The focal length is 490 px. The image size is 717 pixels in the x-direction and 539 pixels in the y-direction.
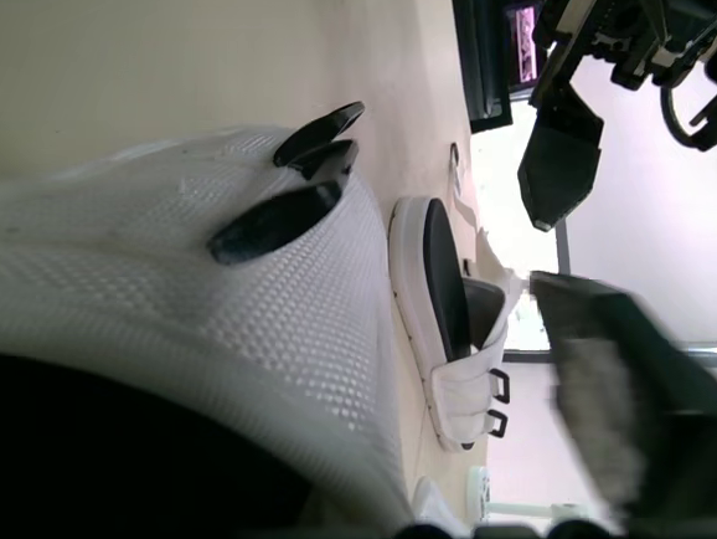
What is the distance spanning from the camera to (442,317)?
1.045 feet

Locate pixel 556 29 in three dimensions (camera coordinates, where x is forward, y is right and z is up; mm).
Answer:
(197, 82, 99)

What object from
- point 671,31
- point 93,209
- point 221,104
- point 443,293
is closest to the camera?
point 93,209

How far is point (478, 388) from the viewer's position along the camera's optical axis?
362 millimetres

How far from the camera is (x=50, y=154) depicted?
8.5 cm

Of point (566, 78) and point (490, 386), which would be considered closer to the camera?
point (566, 78)

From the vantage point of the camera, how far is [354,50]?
24.8 centimetres

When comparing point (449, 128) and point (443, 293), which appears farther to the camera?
point (449, 128)

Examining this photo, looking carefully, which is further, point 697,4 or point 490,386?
point 490,386

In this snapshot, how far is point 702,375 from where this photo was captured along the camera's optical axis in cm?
6.7

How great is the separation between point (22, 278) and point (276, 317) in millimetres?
32

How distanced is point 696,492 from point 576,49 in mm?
180

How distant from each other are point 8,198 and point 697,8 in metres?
0.22

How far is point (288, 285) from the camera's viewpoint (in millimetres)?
72

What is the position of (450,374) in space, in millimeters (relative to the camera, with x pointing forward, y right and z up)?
(349, 66, -76)

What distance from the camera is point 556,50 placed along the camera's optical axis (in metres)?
0.20

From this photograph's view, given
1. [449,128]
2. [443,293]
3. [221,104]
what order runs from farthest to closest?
1. [449,128]
2. [443,293]
3. [221,104]

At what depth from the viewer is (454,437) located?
15.57 inches

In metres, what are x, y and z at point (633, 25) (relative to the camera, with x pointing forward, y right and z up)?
(0.185, 0.107, 0.095)

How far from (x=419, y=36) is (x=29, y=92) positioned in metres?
0.37

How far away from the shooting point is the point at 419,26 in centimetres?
40.1

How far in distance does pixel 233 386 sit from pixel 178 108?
8.5cm
